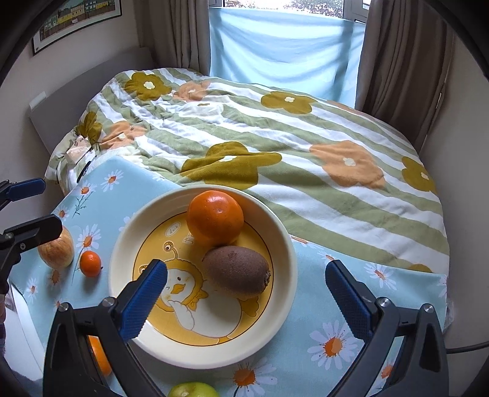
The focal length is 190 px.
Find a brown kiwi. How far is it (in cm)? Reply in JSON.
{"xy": [237, 272], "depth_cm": 15.8}
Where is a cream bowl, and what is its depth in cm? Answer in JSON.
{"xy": [281, 244], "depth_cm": 18.5}
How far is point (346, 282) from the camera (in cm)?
8.0
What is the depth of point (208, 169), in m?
0.533
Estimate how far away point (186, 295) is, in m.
0.177
